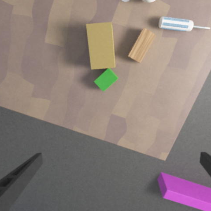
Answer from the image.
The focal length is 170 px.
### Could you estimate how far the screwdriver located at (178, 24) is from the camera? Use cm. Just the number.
31.7

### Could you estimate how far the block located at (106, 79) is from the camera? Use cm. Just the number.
35.4

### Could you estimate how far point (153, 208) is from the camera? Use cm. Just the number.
157.8

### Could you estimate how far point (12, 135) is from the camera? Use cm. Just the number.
148.2

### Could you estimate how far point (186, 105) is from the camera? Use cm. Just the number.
37.9

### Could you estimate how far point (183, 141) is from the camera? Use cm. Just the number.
136.9

